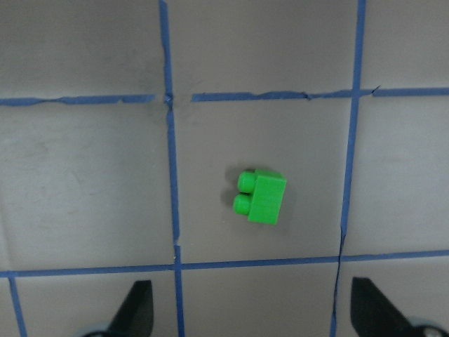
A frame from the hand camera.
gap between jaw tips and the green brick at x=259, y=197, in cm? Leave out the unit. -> 25.6
